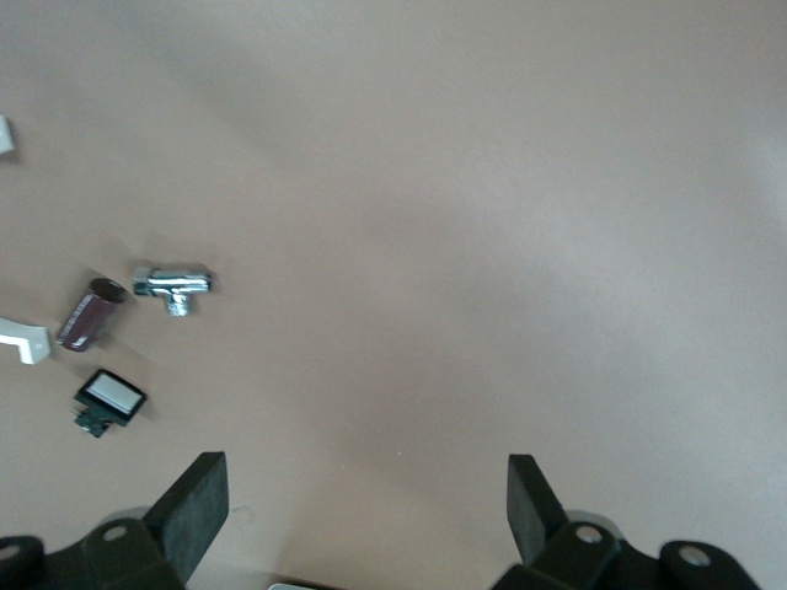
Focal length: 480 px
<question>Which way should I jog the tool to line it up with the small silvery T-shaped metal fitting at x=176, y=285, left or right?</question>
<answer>Left!</answer>
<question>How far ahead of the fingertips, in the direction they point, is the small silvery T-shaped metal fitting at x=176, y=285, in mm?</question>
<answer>Approx. 226 millimetres.</answer>
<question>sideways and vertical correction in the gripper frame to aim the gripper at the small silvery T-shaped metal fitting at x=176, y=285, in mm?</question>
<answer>169 millimetres to the left / 54 millimetres up.</answer>
